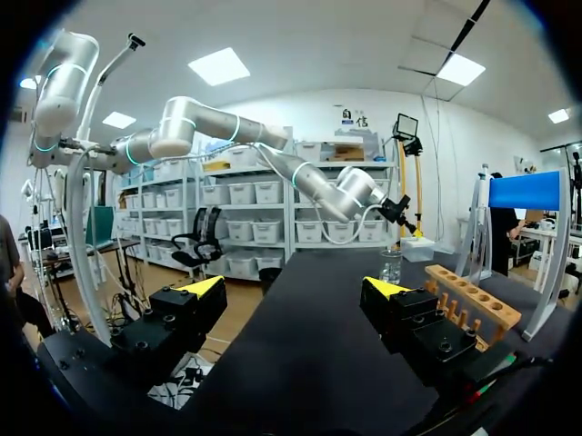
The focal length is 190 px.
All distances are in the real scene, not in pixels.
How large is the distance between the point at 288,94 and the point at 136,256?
380.8 centimetres

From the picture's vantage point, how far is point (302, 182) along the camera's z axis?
2.131 ft

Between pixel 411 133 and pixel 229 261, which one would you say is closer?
pixel 411 133

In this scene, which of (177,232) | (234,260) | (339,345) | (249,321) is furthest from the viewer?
(177,232)

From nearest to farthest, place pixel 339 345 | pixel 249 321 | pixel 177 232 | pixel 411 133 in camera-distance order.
1. pixel 339 345
2. pixel 249 321
3. pixel 411 133
4. pixel 177 232

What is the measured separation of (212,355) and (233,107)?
3.15 metres

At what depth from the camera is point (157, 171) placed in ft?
8.04

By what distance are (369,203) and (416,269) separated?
285mm

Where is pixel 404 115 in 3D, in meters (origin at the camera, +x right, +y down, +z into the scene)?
(1.059, -0.936, 1.470)

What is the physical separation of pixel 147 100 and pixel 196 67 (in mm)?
1256

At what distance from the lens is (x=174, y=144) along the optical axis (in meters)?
0.44

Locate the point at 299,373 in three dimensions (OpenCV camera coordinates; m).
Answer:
(0.006, 0.206, 0.180)

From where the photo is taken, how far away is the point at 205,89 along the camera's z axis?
2154 millimetres

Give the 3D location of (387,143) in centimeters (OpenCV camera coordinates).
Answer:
(122.8, -91.7, 221.2)

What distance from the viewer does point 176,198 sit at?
7.450 feet

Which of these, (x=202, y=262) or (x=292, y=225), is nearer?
(x=202, y=262)

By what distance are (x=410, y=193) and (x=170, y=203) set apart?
328.4 centimetres

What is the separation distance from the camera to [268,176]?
2.41 meters

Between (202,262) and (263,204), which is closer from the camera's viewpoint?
(202,262)

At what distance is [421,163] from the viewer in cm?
215.7

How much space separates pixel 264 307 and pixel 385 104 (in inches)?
113.71

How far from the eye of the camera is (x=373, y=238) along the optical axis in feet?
6.16

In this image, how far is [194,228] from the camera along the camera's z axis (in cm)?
200.8
